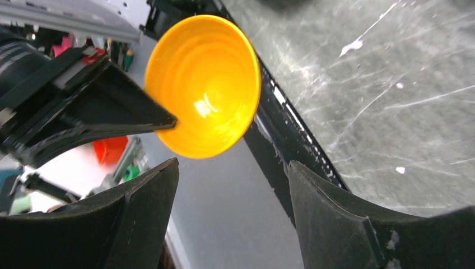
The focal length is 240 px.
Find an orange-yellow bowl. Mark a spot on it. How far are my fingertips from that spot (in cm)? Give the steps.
Where the fingertips would meet: at (232, 164), depth: about 14.9 cm
Orange-yellow bowl: at (203, 73), depth: about 24.5 cm
Forward = object depth - fingertip depth = 24.5 - 14.9 = 9.6 cm
Right of the fingertips: about -3.3 cm
Down from the fingertips: about -7.9 cm
Straight-line distance = sqrt(forward^2 + right^2 + down^2) = sqrt(9.6^2 + (-3.3)^2 + (-7.9)^2) = 12.9 cm
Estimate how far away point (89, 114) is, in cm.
20.0
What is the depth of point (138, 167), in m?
0.84
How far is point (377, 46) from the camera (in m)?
0.32
